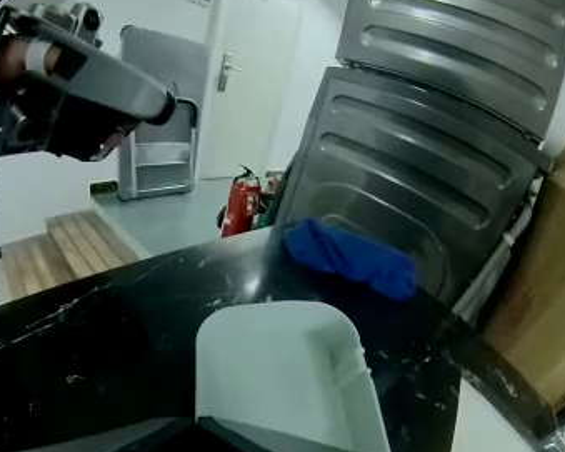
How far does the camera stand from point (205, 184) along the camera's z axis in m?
2.299

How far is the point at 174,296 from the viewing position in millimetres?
169

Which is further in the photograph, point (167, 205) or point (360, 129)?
point (167, 205)

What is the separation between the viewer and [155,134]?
1.566m

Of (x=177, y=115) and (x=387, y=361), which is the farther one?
(x=177, y=115)

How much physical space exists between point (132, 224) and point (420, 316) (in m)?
1.465

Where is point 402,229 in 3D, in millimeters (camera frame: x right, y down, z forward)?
(278, 0, 602)

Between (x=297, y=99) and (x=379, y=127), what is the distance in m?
2.775

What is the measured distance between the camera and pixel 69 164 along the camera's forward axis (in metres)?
1.285

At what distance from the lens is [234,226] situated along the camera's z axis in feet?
3.690

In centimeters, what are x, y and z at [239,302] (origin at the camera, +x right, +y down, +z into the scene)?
(-3.2, 5.9, 18.9)

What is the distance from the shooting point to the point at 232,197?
110.0cm

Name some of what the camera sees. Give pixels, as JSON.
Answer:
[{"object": "dish", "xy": [285, 372]}]

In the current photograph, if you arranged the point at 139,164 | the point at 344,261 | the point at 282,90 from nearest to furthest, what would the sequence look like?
the point at 344,261
the point at 139,164
the point at 282,90

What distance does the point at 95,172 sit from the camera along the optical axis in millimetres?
1470

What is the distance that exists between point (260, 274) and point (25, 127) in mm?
242

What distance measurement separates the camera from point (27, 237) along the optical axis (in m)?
1.136

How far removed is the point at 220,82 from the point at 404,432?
2.462m
